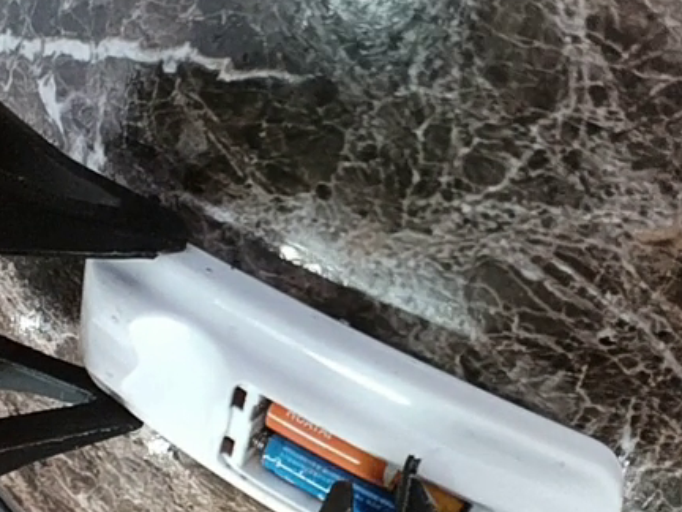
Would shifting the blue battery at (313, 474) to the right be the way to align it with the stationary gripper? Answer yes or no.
yes
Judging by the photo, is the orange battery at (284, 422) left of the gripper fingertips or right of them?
left
